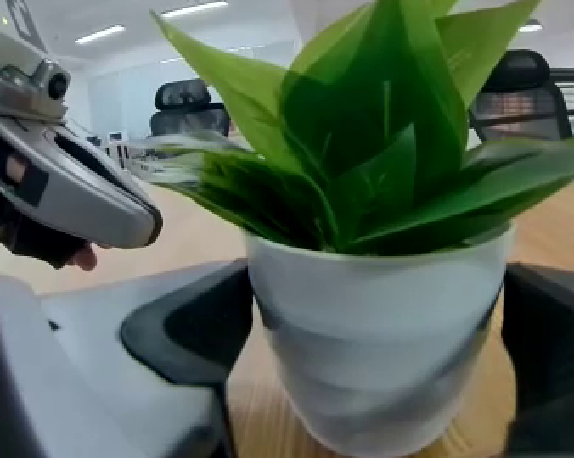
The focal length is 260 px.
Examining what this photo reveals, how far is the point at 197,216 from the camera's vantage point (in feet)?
1.52

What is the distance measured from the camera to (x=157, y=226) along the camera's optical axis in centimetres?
15.0

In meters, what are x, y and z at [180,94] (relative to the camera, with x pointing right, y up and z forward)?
(-0.675, 0.736, 1.413)

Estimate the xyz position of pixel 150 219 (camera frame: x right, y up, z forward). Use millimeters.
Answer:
(-73, 2, 142)

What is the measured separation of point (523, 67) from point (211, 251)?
1088mm

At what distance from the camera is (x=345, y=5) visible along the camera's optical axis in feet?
13.86

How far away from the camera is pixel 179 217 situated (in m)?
0.47

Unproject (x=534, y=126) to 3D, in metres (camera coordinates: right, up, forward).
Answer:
(0.848, 0.304, 0.562)

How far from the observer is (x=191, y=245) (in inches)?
14.79

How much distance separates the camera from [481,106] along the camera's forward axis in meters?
0.60

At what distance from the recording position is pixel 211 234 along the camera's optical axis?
0.40 metres

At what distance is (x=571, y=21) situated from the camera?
1.68 meters

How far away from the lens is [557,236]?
0.17 metres
